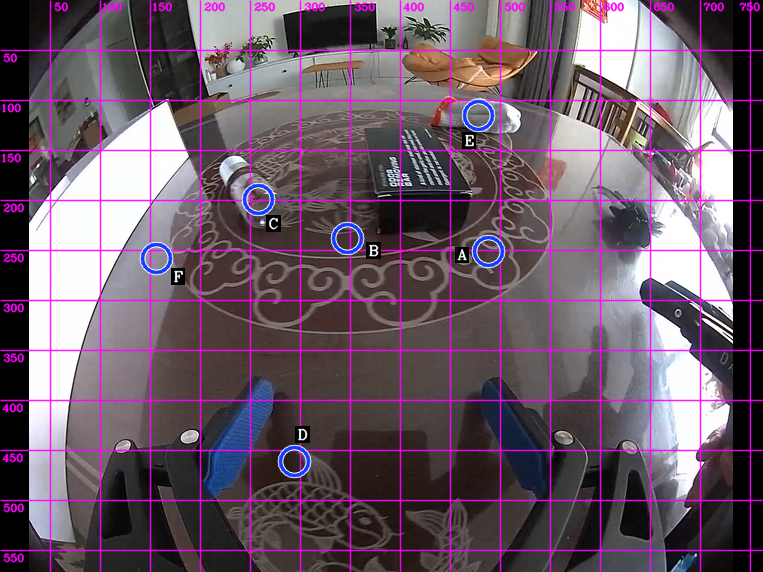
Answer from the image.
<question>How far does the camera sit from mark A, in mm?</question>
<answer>161 millimeters</answer>
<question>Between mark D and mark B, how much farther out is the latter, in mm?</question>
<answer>67 millimeters</answer>
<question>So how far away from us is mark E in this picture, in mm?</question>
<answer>242 millimeters</answer>
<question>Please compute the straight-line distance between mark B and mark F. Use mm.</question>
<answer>166 millimeters</answer>
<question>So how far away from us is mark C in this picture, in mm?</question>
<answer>155 millimeters</answer>
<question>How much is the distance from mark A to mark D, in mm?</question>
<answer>162 millimeters</answer>
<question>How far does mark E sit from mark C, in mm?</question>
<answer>263 millimeters</answer>
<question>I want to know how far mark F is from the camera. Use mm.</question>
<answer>171 millimeters</answer>
